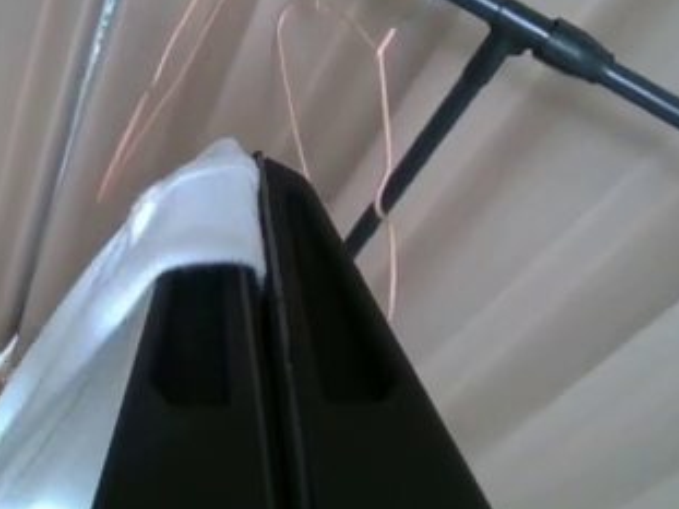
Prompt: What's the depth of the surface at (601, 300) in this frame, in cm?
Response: 95.3

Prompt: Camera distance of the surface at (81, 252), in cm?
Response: 116.0

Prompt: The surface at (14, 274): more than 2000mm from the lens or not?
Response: No

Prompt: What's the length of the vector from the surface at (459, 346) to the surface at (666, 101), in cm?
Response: 54.5

